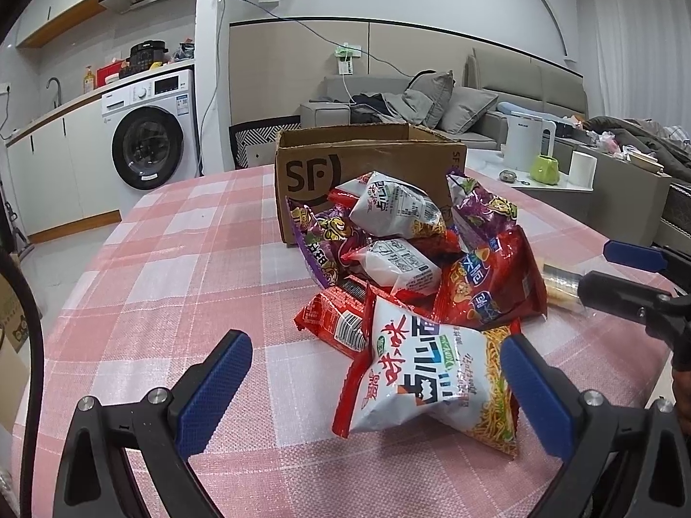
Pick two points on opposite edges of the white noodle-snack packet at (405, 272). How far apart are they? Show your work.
True span: about 6.8 cm
Edge pixels: (367, 245), (434, 293)
Span in the image = sqrt((434 - 367)^2 + (293 - 245)^2) = 82 px
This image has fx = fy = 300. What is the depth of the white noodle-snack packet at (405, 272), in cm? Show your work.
Distance = focal length * true span / span in the image = 300 * 6.8 / 82 = 24.9 cm
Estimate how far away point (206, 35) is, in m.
1.30
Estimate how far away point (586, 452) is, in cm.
4.3
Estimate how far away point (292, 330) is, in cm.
22.4
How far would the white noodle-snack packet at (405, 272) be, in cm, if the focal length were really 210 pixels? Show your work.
Distance = focal length * true span / span in the image = 210 * 6.8 / 82 = 17.4 cm
